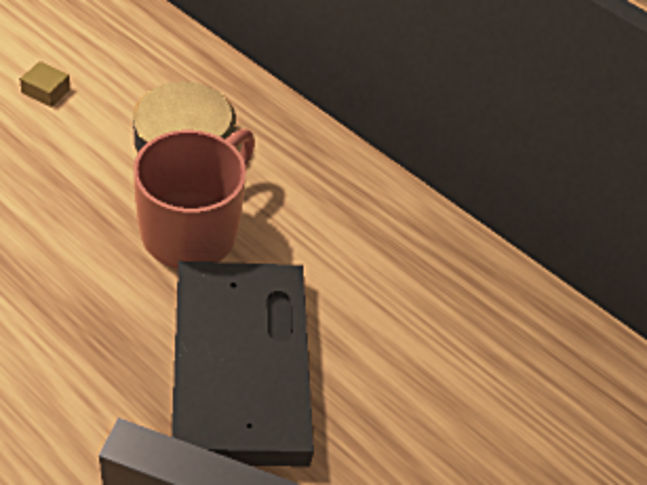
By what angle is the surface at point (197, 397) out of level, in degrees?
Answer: around 0 deg
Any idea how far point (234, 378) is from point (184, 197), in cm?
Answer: around 18.3 cm
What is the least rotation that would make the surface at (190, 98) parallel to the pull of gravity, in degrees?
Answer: around 90 deg
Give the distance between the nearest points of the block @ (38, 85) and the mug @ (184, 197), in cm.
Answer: around 14.2 cm
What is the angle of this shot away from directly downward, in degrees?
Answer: around 41 deg
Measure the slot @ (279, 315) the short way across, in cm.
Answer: around 1.8 cm
